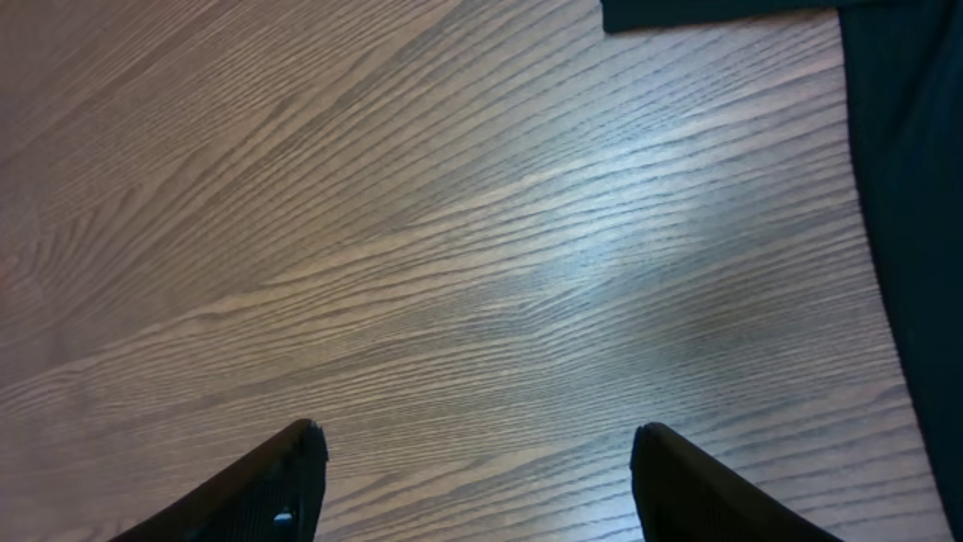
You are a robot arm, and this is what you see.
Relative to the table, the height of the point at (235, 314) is 0.0 centimetres.
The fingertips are 20.8 centimetres off the table.
